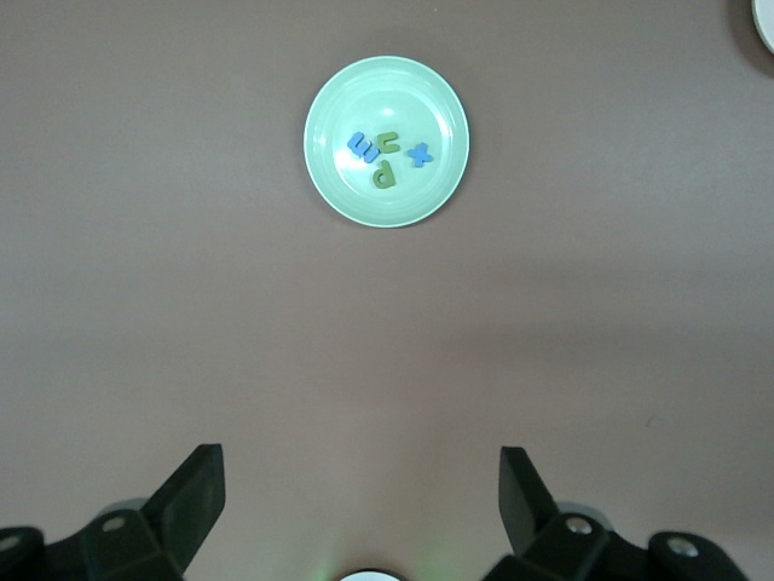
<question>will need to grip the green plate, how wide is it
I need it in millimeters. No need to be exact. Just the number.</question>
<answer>200</answer>
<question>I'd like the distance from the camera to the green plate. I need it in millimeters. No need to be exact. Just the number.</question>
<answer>574</answer>
